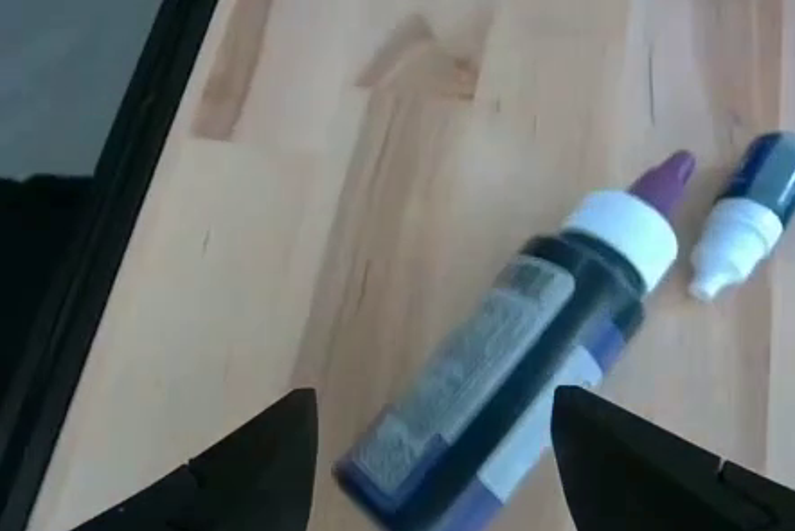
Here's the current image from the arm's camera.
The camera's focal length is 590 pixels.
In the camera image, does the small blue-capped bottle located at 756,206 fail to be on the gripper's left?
yes
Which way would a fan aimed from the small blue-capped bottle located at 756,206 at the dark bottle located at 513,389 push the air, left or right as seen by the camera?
left
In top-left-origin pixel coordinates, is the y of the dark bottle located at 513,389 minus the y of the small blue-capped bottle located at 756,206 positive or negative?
positive
